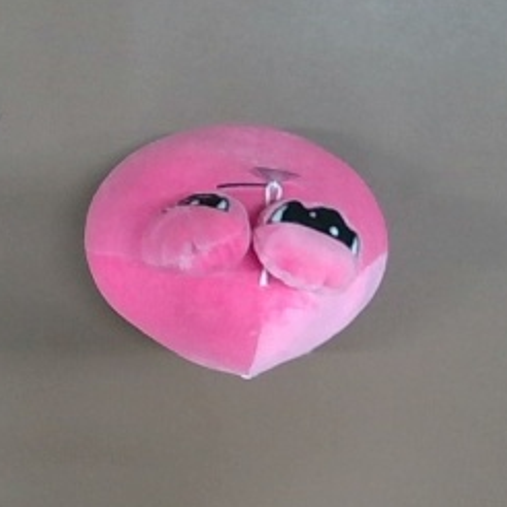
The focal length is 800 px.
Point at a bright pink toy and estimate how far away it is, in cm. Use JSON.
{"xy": [233, 240], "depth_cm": 38.5}
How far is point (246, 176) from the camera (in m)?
0.445
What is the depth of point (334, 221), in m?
0.414
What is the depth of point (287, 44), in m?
0.548
